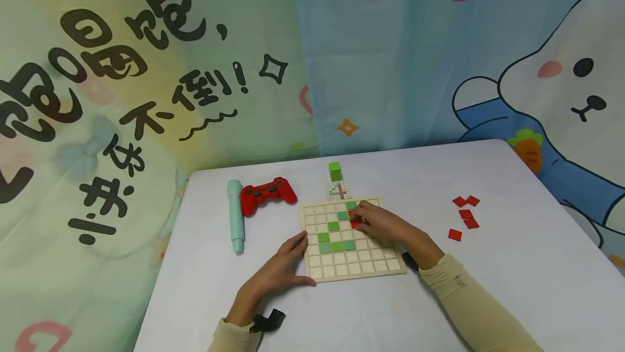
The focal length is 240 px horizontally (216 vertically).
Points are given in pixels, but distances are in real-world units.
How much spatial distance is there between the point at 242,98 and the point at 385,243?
53.5 centimetres

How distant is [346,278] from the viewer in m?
0.527

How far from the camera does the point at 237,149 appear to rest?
30.19 inches

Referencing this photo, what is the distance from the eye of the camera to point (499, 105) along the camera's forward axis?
639 millimetres

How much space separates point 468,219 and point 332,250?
1.091ft

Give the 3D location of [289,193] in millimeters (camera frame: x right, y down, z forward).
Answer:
(-41, 52, 660)

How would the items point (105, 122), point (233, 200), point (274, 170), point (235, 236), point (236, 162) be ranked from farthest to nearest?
point (236, 162) > point (274, 170) > point (233, 200) > point (235, 236) > point (105, 122)

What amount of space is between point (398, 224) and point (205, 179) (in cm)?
56.4

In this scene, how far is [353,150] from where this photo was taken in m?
0.801

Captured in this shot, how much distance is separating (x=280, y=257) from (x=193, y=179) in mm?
420

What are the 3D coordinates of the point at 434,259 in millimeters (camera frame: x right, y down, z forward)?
(237, 168, 440)

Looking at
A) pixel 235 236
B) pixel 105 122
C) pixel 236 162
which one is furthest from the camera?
pixel 236 162

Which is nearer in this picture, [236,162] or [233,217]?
[233,217]

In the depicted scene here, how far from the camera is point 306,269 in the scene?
0.552 m

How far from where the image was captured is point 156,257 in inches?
23.29

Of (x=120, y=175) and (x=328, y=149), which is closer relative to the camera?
(x=120, y=175)

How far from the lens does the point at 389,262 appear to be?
543 millimetres

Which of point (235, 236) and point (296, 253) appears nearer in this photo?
point (296, 253)

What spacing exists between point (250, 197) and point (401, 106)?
50.0 cm

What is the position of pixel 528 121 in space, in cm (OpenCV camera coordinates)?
(59.5, -16.2, 63.9)

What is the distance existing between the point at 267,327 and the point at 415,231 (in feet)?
1.178

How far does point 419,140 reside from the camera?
78.2 cm

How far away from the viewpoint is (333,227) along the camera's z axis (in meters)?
0.610
